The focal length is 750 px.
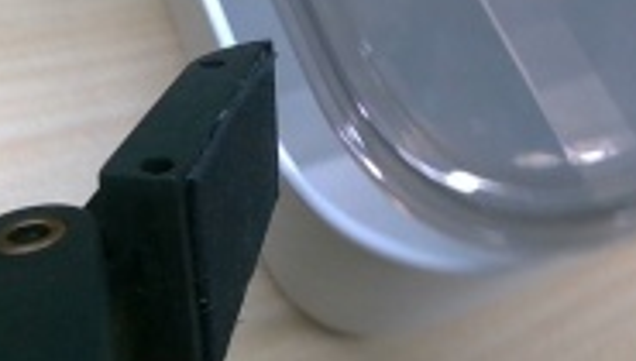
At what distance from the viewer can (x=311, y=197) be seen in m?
0.113

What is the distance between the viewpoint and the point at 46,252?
74 millimetres

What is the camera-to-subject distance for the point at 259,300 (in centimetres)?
19.1

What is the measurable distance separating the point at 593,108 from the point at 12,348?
186mm

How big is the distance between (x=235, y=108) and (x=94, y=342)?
0.032 m

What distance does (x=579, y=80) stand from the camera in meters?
0.216

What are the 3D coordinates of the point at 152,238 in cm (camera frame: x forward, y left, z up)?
(7.6, 1.6, -0.5)

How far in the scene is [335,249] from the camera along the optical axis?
13.0 cm

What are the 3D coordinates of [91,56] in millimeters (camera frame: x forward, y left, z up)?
(213, 61, 35)

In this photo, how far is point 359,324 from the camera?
0.179 meters

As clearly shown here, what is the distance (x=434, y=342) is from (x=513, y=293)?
0.025m

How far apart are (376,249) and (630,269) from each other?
11.9 centimetres

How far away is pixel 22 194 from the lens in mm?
196

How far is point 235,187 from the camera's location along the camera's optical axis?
8.7 centimetres

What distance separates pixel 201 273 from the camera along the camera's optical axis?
0.078 meters

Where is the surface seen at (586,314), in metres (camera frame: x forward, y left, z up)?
(0.196, -0.072, -0.036)
